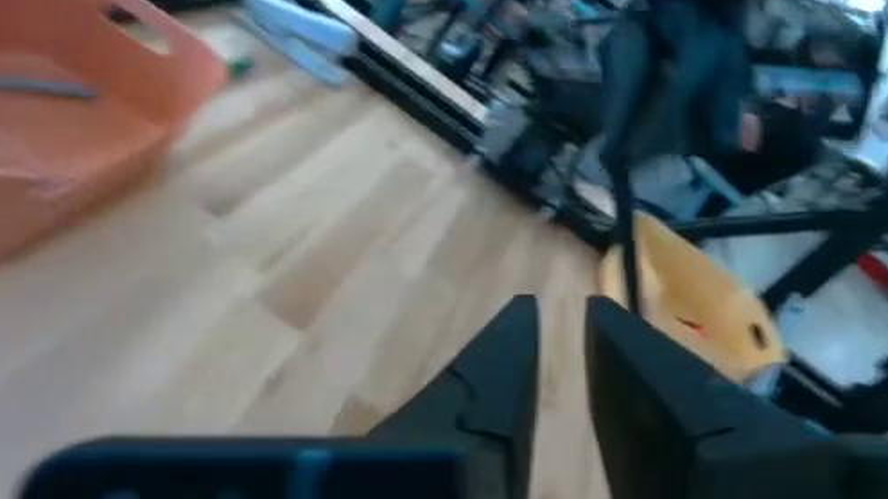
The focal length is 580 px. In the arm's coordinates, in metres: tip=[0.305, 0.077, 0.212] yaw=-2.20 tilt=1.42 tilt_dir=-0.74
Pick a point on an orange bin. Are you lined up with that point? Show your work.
Orange bin: at (40, 149)
Where the gripper would land if it went straight down: below the picture
Gap right in the picture ≈ -0.207 m
Gap up in the picture ≈ 0.232 m
Picture right, in the arm's axes = (cos(yaw), sin(yaw)) = (cos(-2.20), sin(-2.20)) = (-0.589, -0.808)
Picture up, in the arm's axes = (-sin(yaw), cos(yaw)) = (0.808, -0.589)
Move = gap right · picture right + gap up · picture up = -0.207 · (-0.589, -0.808) + 0.232 · (0.808, -0.589) = (0.309, 0.031) m
Target = tip + move = (0.305, 0.077) + (0.309, 0.031) = (0.614, 0.108) m
Distance to move = √(0.309² + 0.031²) = 0.311 m
Lined up (within 0.02 m)? 0.311 ≥ 0.02, so no
